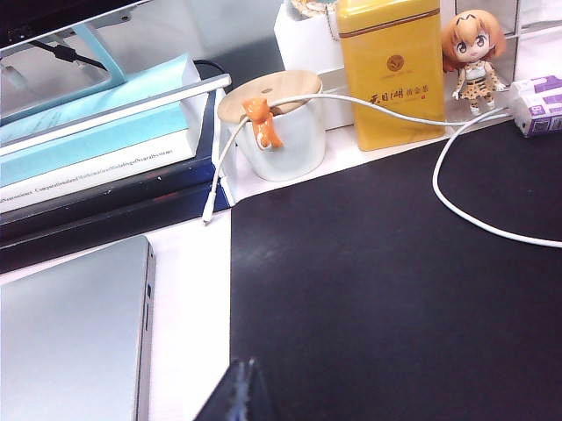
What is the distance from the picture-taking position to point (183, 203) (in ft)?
1.267

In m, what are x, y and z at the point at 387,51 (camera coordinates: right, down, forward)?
(0.088, -0.137, 0.348)

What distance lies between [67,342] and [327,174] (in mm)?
255

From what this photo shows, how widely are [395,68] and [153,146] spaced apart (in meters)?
0.237

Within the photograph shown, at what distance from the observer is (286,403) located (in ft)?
0.710

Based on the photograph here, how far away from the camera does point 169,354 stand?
0.875ft

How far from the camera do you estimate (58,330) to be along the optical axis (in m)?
0.290

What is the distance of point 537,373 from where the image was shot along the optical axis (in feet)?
0.637

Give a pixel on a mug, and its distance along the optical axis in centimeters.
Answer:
(299, 144), 37.8 centimeters

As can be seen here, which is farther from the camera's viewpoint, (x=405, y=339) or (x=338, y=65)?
(x=338, y=65)

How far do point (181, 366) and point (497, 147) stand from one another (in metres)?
0.307

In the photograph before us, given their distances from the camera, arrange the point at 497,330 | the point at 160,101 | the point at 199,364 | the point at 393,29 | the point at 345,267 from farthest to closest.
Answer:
the point at 160,101 > the point at 393,29 > the point at 345,267 > the point at 199,364 > the point at 497,330

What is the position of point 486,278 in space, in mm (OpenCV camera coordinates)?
(122, 42, 245)

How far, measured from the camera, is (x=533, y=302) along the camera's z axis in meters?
0.224

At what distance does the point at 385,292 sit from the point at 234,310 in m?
0.103

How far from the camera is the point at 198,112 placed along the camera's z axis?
0.452 m

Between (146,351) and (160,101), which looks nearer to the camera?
(146,351)

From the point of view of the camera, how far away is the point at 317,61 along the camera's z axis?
0.419 meters

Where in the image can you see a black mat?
[395, 289]
